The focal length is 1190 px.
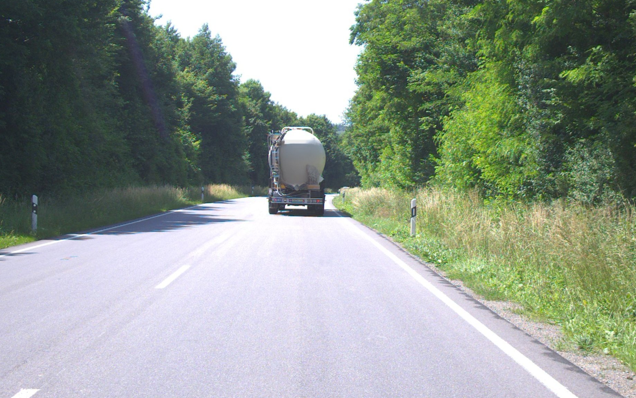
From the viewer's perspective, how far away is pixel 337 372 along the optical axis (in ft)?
31.3

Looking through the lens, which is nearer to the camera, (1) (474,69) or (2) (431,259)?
(2) (431,259)

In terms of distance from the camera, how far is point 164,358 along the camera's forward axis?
10.1 metres

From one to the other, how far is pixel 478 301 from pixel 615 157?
40.1 feet

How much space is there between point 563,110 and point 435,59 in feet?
92.3

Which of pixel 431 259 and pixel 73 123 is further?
pixel 73 123

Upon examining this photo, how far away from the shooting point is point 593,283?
1433 centimetres

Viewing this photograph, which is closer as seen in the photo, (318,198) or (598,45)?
(598,45)

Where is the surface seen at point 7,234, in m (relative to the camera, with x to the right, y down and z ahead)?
(-7.49, 0.85, 28.61)

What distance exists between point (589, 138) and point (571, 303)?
14.0 meters

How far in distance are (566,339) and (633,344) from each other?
3.31 feet

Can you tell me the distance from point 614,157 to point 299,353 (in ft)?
57.0

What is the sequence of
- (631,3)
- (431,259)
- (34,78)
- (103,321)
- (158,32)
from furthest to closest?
(158,32) → (34,78) → (631,3) → (431,259) → (103,321)

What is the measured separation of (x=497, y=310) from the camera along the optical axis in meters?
14.1

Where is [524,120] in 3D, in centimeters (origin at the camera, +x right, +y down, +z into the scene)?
(598, -226, 3442)

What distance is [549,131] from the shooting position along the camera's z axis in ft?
104

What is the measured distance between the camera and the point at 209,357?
33.5 feet

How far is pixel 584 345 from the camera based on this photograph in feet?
36.3

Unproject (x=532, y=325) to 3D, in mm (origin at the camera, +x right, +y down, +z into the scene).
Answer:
(2346, 1365, 12967)

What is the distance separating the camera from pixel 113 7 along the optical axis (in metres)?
48.2

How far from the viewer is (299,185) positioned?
5149 cm

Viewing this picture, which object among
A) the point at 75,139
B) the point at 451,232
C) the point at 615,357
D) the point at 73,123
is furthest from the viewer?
the point at 75,139

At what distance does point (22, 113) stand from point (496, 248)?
24745mm
